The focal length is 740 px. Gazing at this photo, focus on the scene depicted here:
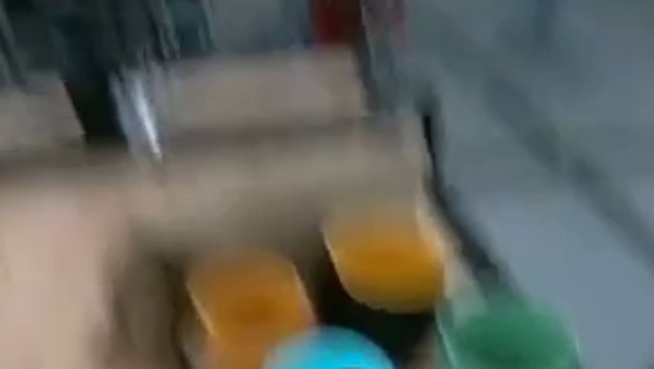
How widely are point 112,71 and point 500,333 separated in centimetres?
56.1

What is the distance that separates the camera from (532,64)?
110.29 inches

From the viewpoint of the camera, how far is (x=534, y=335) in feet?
1.502

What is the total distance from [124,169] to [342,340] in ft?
1.427

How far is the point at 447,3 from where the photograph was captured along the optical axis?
317.0 cm

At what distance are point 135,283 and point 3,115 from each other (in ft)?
1.313

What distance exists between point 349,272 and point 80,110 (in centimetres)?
47.0

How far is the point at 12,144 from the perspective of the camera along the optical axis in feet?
2.708

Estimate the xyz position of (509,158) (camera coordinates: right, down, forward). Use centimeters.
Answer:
(54.2, -7.1, 233.2)

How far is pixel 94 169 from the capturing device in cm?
82.7

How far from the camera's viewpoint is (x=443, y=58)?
2.813 m

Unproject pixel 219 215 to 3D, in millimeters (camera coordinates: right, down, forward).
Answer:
(-79, 23, 533)

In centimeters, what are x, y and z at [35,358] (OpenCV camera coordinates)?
(-25.5, 15.2, 60.4)

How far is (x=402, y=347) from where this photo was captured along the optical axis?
0.496 meters

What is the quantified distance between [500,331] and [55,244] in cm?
46.4

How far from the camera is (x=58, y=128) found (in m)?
0.852

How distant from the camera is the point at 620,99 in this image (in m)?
2.638
